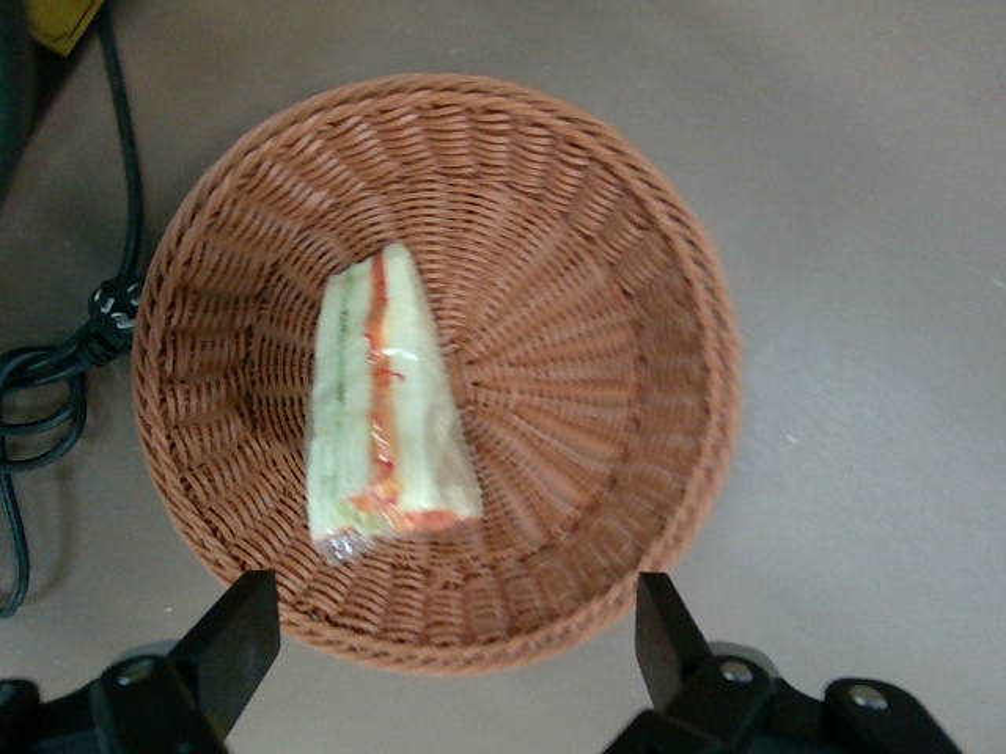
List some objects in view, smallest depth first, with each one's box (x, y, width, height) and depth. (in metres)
- wrapped sandwich: [307, 243, 174, 319]; 0.235 m
- brown wicker basket: [134, 75, 606, 599]; 0.326 m

